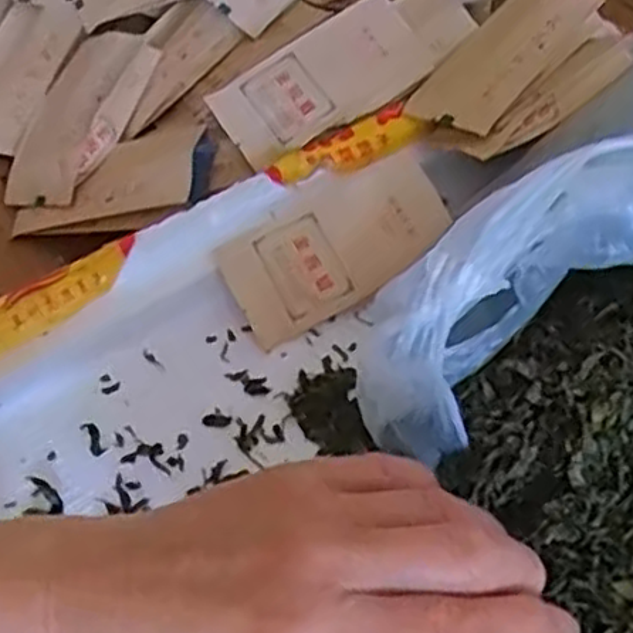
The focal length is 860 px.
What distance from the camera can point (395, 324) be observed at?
31.2 centimetres

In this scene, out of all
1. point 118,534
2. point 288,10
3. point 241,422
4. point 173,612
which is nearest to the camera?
point 173,612

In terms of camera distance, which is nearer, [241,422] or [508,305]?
[508,305]

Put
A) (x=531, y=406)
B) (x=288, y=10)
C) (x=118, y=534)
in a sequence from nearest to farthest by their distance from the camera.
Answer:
(x=118, y=534), (x=531, y=406), (x=288, y=10)

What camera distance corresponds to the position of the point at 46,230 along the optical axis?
436 mm

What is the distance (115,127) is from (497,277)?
0.23m

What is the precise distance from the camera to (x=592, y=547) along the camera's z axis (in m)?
0.31

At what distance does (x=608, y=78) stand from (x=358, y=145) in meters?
0.13

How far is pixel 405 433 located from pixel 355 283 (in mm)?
89

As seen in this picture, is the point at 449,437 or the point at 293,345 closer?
the point at 449,437

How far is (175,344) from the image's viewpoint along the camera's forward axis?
1.265ft

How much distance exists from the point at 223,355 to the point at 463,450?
0.12 m

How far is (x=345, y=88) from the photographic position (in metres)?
0.43

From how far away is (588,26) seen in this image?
1.438 ft

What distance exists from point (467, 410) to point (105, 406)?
6.02 inches

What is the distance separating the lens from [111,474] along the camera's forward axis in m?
0.35

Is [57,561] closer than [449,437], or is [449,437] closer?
[57,561]

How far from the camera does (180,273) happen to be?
15.21 inches

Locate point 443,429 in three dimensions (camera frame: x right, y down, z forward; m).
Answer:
(0.049, 0.044, 0.335)

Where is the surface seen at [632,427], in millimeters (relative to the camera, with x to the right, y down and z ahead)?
(118, 42, 321)

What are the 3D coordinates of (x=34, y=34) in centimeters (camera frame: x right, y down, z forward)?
(-16.4, -16.4, 49.6)

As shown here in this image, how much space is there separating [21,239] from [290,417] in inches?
7.06

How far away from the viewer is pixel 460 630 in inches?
9.13
